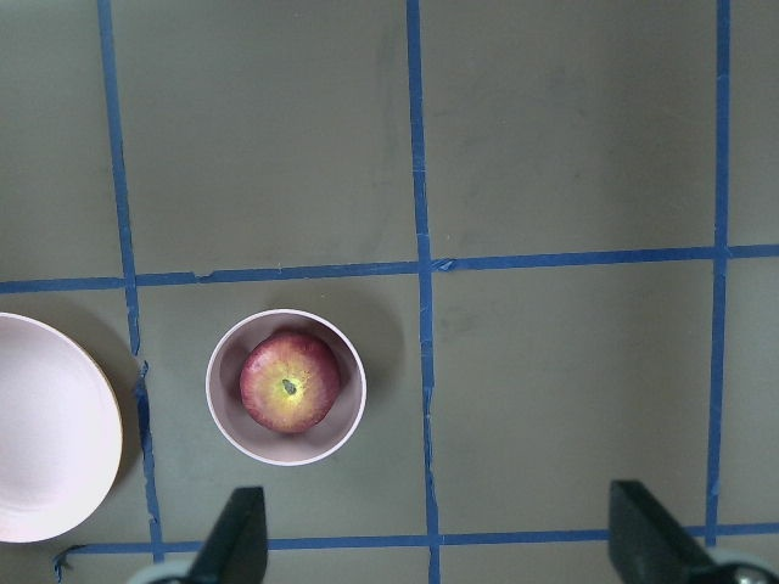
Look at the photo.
Along the gripper's pointing direction, the apple lies ahead of the fingertips by 24 centimetres.
The sideways correction needed to align the end effector with the apple is 9 centimetres left.
Compared with the fingertips, the bowl at pixel (269, 447) sits off to the side by 11 centimetres left.
Along the gripper's pointing direction, the bowl at pixel (269, 447) lies ahead of the fingertips by 27 centimetres.
